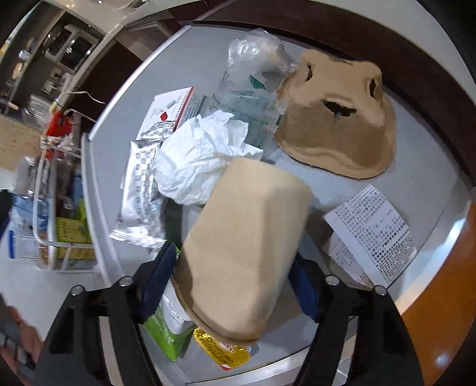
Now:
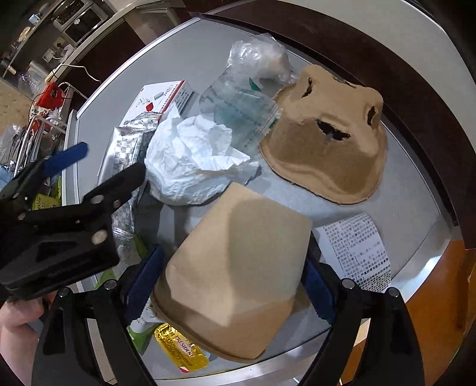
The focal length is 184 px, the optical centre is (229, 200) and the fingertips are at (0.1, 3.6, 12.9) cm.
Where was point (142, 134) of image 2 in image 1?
[160, 143]
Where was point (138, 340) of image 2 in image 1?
[179, 341]
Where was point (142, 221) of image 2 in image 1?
[172, 226]
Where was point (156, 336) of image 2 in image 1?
[196, 336]
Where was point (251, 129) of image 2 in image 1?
[260, 129]
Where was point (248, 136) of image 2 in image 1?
[259, 137]
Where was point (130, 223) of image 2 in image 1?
[160, 230]
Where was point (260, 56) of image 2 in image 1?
[258, 51]
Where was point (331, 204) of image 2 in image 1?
[351, 181]
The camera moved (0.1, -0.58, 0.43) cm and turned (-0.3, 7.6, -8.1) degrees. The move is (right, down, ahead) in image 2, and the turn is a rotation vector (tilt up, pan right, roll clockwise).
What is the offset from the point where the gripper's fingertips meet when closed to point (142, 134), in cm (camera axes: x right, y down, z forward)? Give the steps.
Same point in image 1: (160, 143)
Lens distortion: too large to triangulate
Estimated depth ≈ 12.9 cm
Right of the camera ≈ -7.0 cm
Down from the camera ≈ -5.4 cm
From the fingertips = (right, down, depth) − fingertips = (-7.0, -5.4, 12.9) − (0.1, 3.6, 12.9) = (-7.1, -9.0, 0.0) cm
Is that point where the fingertips would close? no
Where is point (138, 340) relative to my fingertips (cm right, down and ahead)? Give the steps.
Same point in image 1: (179, 341)
Lens distortion: too large to triangulate
Estimated depth ≈ 11.8 cm
Right of the camera ≈ -8.5 cm
Down from the camera ≈ 13.1 cm
From the fingertips = (right, down, depth) − fingertips = (-8.5, 13.1, 11.8) − (0.1, 3.6, 12.9) = (-8.6, 9.5, -1.1) cm
Is that point where the fingertips would close? no
